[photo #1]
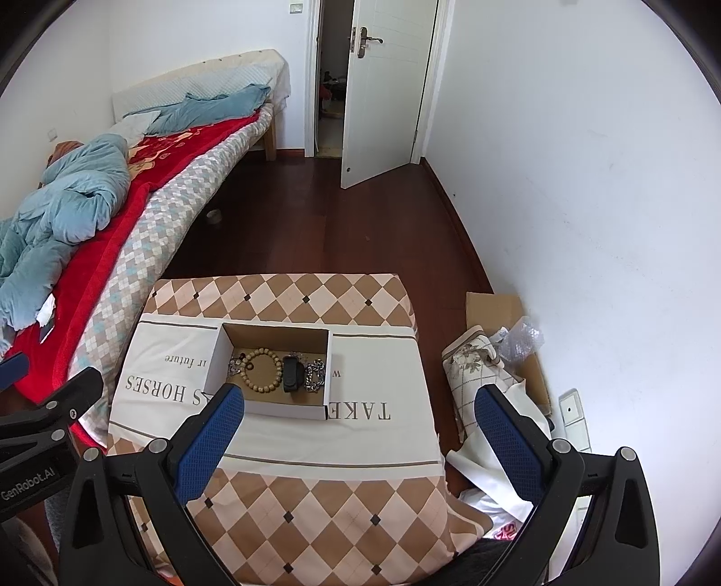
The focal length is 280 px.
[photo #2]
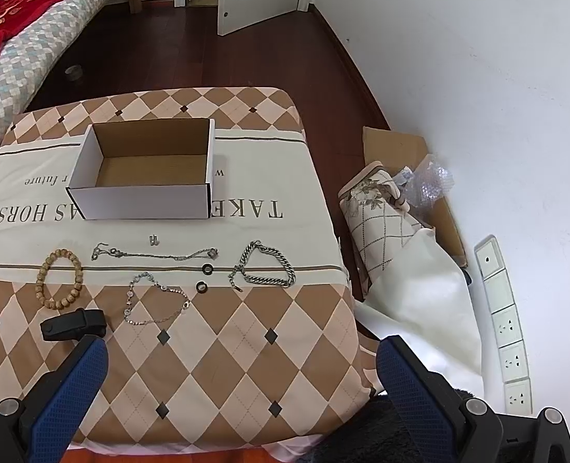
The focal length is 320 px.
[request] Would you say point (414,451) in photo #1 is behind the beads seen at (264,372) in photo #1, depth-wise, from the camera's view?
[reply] no
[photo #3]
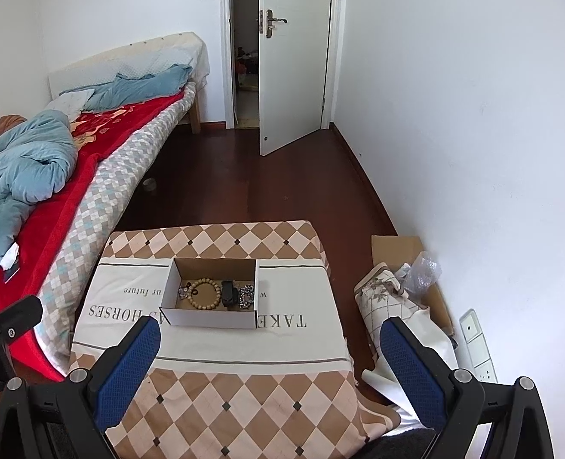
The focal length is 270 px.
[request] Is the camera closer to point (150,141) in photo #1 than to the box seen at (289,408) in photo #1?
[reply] no
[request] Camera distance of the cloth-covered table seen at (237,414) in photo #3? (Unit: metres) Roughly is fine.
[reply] 0.36m
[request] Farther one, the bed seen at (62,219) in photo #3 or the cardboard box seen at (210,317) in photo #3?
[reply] the bed
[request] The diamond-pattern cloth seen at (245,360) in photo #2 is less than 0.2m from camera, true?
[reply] no
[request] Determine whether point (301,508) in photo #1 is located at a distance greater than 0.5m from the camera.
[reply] no
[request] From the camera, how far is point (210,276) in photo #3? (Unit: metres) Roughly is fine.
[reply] 0.55m
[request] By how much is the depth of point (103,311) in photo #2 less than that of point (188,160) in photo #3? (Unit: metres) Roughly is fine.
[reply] 1.52m
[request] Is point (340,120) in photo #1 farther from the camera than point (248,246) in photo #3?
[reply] yes
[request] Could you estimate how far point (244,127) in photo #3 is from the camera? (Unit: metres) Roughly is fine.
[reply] 2.29m
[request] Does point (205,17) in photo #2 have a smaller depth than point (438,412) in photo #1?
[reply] no
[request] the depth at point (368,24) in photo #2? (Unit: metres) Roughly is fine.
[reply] 1.22m
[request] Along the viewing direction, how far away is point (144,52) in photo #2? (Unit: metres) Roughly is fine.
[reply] 1.37m
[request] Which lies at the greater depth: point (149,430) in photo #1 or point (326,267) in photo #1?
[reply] point (326,267) in photo #1
